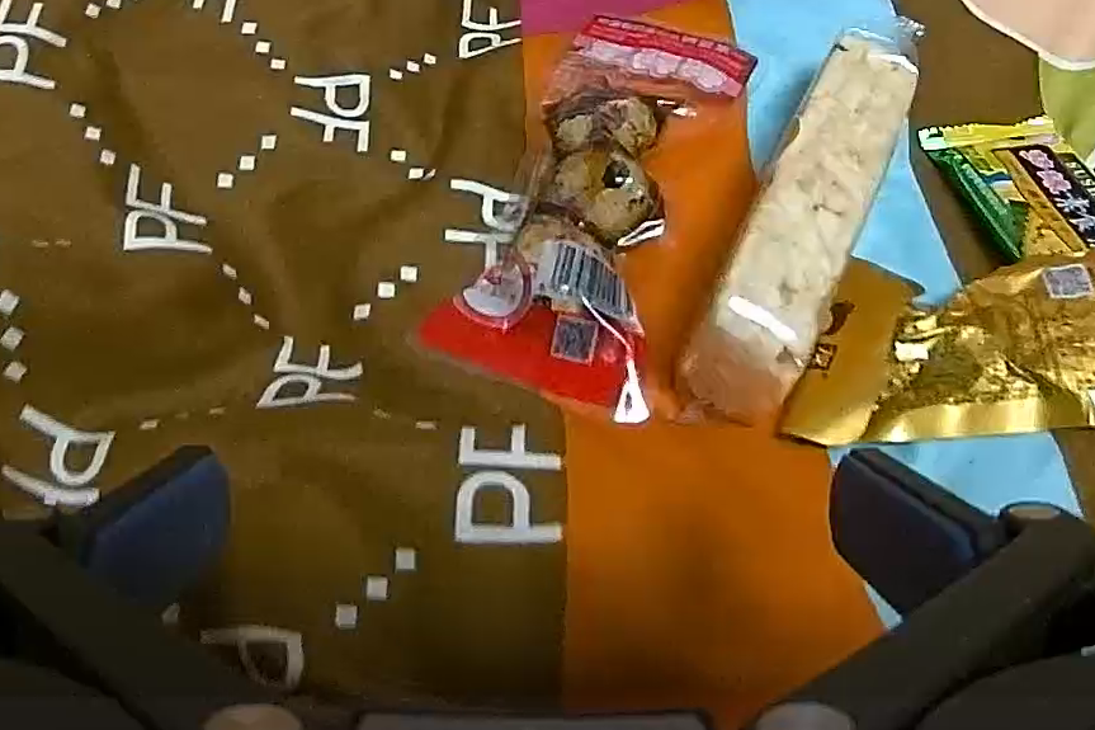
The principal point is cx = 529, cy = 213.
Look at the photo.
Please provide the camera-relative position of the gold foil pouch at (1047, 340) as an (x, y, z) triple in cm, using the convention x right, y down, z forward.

13.5, 3.0, 21.8

